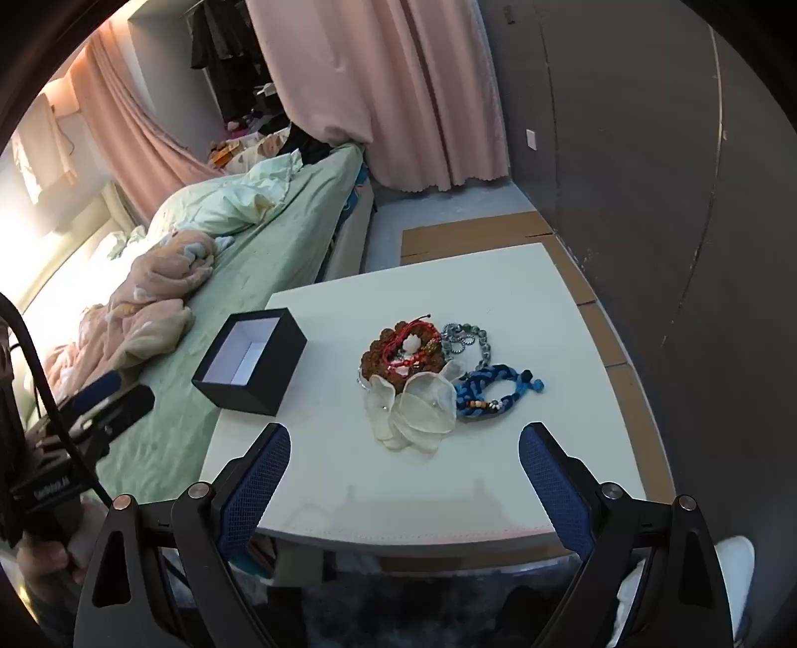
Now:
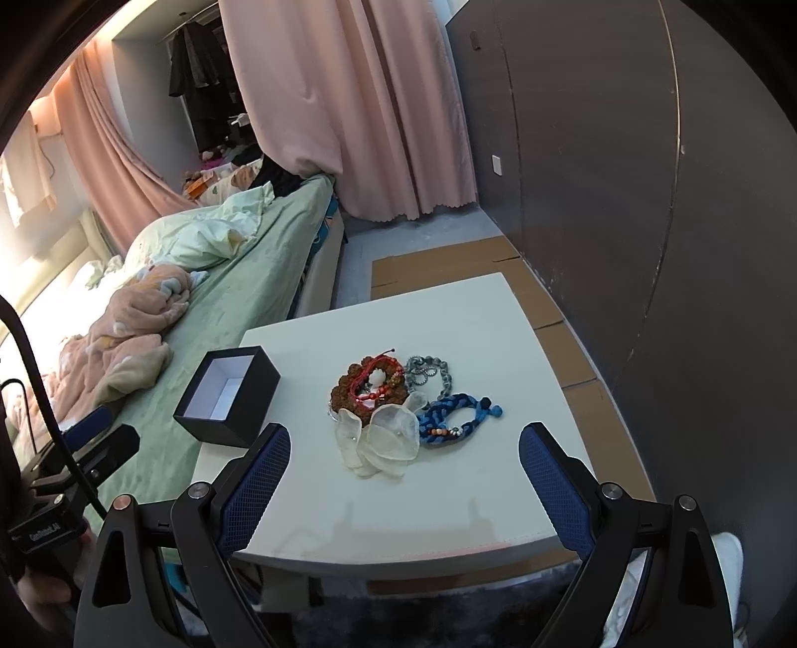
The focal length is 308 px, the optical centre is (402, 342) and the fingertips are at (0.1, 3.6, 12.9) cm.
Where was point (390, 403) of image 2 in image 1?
[426, 371]
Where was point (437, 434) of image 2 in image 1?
[476, 407]
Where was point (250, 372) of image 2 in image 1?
[275, 336]
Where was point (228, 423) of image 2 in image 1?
[249, 388]
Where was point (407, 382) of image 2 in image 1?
[444, 349]
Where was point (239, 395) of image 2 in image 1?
[262, 359]
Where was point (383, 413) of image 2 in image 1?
[418, 381]
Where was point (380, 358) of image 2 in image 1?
[415, 323]
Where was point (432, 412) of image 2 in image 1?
[470, 383]
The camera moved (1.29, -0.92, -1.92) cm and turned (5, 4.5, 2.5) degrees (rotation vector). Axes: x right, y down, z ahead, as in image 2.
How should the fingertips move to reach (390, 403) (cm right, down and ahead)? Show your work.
Match in image 1: (426, 371)
Lens distortion: small
Without the rotation = (426, 371) rotated by (-5, -4.5, -2.5) degrees = (404, 398)
Parallax in x = 404 - 390 = 14 px
Pixels from centre = 404 - 402 = 2 px
Depth = (focal length * move right - pixels from centre * move ahead) / parallax = (308 * 1.29 - 2 * (-1.92)) / 14 = (397.32 - (-3.84)) / 14 = 401.16 / 14 = 28.7 cm
Right of the camera = (x - centre x) * depth / focal length = (390 - 402) * 28.7 / 308 = -1.1 cm
Down from the camera = (y - centre y) * depth / focal length = (403 - 342) * 28.7 / 308 = 5.7 cm
Offset = (right, down, depth) - fingertips = (-1.1, 5.7, 28.7) - (0.1, 3.6, 12.9) = (-1.2, 2.1, 15.8) cm
Between the fingers? no
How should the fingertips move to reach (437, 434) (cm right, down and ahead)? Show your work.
Match in image 1: (476, 407)
Lens distortion: small
Without the rotation = (476, 407) rotated by (-5, -4.5, -2.5) degrees = (456, 432)
Parallax in x = 456 - 437 = 19 px
Pixels from centre = 456 - 402 = 54 px
Depth = (focal length * move right - pixels from centre * move ahead) / parallax = (308 * 1.29 - 54 * (-1.92)) / 19 = (397.32 - (-103.68)) / 19 = 501 / 19 = 26.4 cm
Right of the camera: about 3.1 cm
Down from the camera: about 8.2 cm
Offset = (right, down, depth) - fingertips = (3.1, 8.2, 26.4) - (0.1, 3.6, 12.9) = (3.0, 4.6, 13.5) cm
Between the fingers? no
